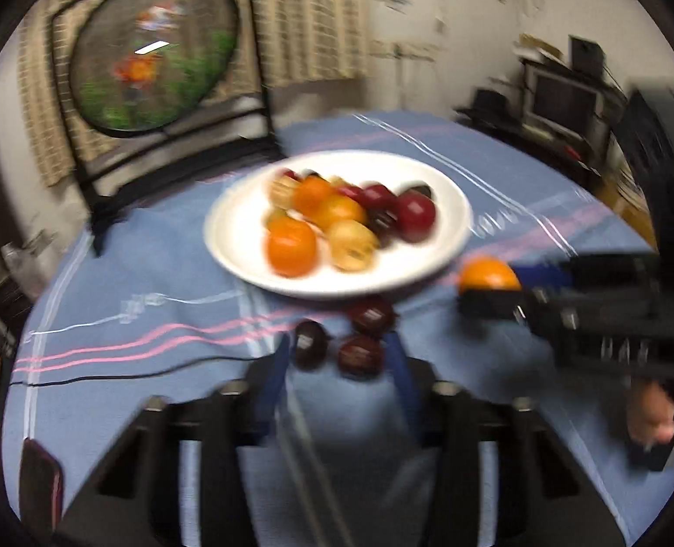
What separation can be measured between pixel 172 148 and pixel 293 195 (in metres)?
0.94

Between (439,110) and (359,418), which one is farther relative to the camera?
(439,110)

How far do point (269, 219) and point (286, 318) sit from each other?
0.10m

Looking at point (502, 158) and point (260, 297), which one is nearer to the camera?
point (260, 297)

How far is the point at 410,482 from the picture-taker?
106 mm

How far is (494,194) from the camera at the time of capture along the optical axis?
285 millimetres

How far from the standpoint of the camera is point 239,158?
1.283ft

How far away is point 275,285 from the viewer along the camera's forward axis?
0.549ft

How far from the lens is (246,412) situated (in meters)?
0.07

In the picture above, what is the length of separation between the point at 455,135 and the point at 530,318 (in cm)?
47.1

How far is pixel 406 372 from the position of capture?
3.57 inches

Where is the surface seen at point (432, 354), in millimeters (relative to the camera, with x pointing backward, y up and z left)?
(-162, -53, -62)

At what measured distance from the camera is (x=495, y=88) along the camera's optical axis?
993mm

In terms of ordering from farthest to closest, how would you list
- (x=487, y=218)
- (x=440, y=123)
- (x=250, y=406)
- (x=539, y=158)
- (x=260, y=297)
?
(x=539, y=158) → (x=440, y=123) → (x=487, y=218) → (x=260, y=297) → (x=250, y=406)

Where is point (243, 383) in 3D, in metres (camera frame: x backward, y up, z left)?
(-0.080, -0.037, 0.031)

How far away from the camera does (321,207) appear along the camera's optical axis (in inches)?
9.46

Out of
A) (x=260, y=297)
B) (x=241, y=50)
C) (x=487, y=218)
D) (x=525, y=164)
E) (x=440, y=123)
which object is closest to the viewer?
(x=260, y=297)

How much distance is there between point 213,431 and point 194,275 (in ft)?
0.69

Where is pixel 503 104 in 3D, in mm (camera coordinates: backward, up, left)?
(-865, 766, -759)

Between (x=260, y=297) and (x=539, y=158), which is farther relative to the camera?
(x=539, y=158)

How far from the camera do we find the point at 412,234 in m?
0.22

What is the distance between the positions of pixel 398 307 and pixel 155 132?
421 millimetres

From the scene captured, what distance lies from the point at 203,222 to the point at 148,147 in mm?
188
